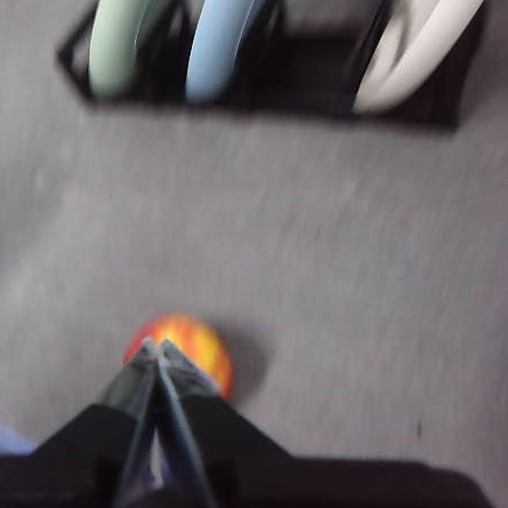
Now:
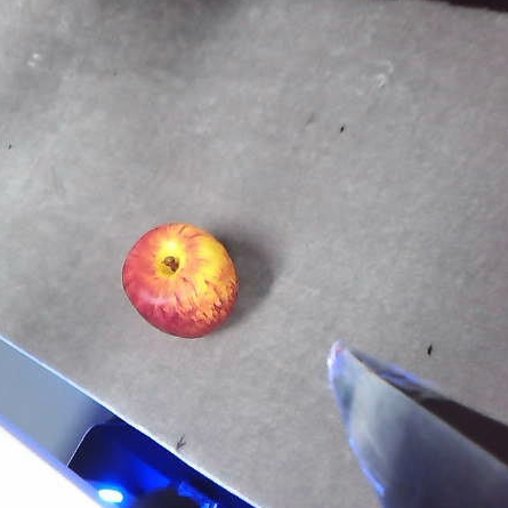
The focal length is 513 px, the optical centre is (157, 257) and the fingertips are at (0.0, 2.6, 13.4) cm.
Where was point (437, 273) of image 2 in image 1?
[417, 353]
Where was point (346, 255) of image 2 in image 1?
[333, 340]
